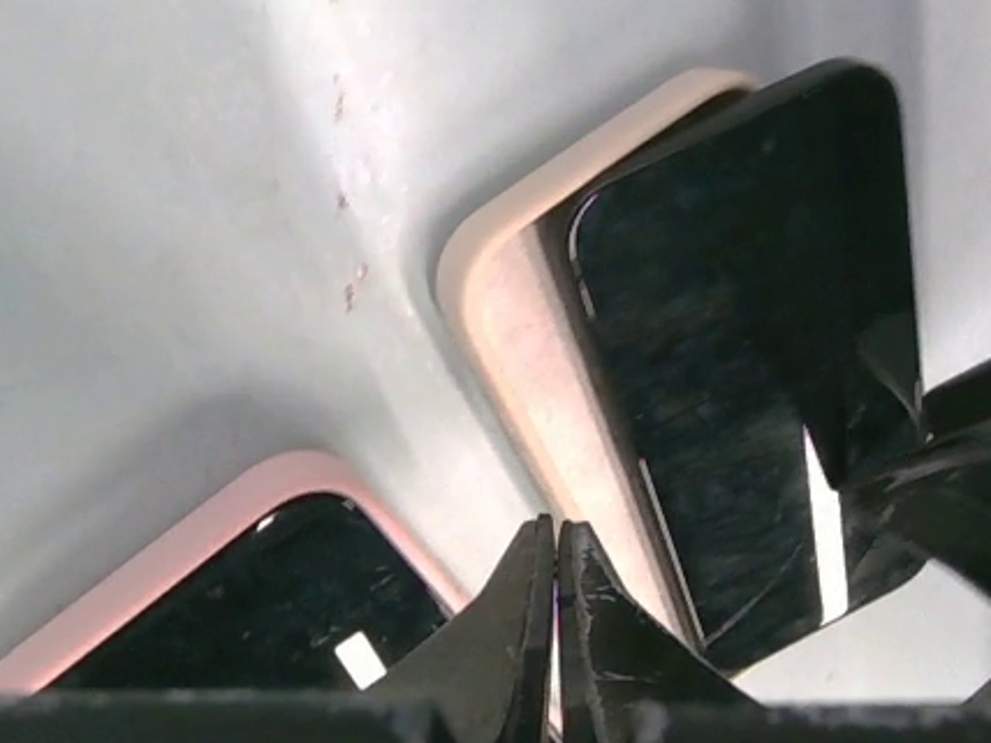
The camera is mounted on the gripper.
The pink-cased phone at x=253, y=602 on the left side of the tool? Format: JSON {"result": true}
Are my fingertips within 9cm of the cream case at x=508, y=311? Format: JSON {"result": true}
